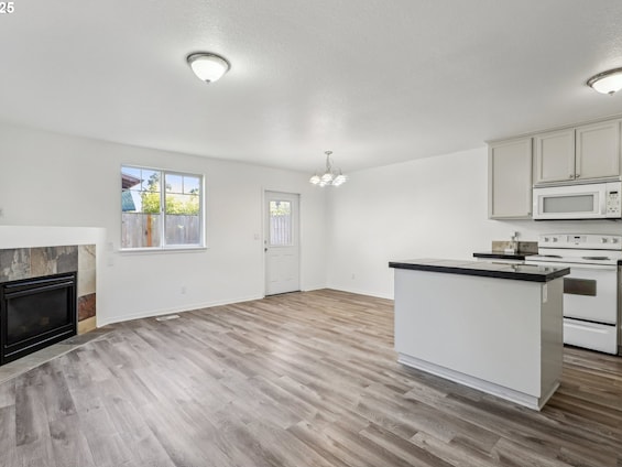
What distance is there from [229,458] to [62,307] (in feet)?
11.1

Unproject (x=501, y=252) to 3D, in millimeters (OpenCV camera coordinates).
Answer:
(2707, 274, 4585)

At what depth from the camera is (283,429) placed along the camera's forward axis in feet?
7.07

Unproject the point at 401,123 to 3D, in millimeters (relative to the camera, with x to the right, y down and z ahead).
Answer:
(1094, -1321, 3920)

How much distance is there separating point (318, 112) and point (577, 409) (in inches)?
135

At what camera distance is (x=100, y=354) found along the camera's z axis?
3527mm

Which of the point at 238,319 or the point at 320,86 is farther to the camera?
the point at 238,319

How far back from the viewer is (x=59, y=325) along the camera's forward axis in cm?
396

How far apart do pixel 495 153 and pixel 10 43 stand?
17.0 feet

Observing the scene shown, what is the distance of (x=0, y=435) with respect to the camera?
2.11 metres

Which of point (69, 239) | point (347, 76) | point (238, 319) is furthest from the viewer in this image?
point (238, 319)

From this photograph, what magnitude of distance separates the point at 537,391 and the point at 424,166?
13.6ft

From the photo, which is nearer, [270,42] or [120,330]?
[270,42]

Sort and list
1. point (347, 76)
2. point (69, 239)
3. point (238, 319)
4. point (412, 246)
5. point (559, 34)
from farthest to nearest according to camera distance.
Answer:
point (412, 246) > point (238, 319) > point (69, 239) > point (347, 76) > point (559, 34)

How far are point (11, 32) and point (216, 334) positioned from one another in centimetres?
336

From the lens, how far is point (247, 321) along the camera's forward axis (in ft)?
15.7

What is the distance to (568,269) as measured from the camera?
8.62ft

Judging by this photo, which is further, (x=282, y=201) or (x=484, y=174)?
(x=282, y=201)

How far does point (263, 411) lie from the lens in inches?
93.3

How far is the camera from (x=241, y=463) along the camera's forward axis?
1.84 meters

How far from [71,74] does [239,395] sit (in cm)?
296

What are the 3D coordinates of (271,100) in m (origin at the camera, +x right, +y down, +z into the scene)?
(-0.39, -1.32, 3.26)

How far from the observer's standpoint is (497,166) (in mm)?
4509
